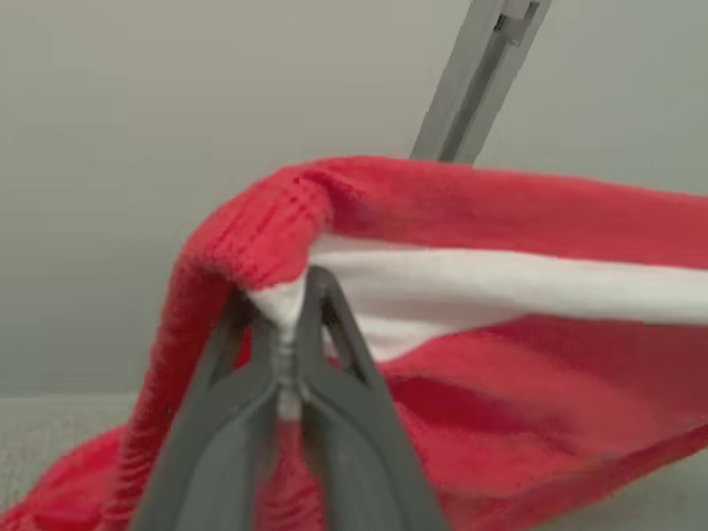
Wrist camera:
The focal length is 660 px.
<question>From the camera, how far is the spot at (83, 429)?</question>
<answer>25.4cm.</answer>
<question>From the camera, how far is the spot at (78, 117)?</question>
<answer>37.9cm.</answer>
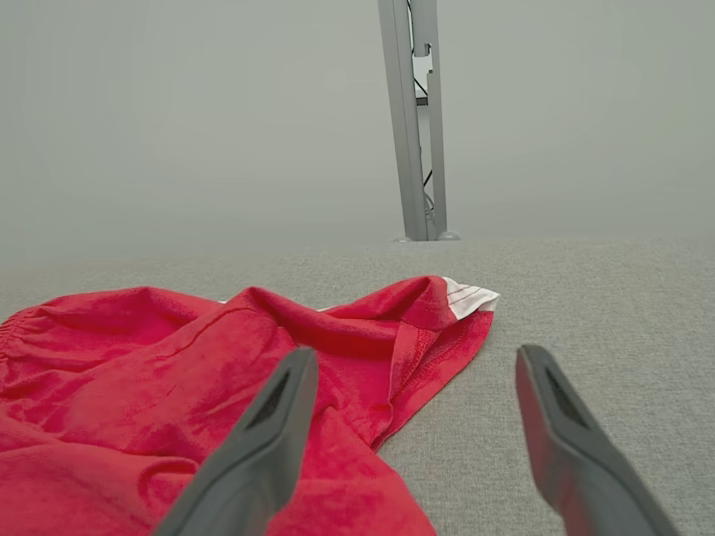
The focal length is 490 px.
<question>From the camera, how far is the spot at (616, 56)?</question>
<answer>60.7cm.</answer>
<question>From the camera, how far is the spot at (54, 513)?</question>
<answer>20.1cm.</answer>
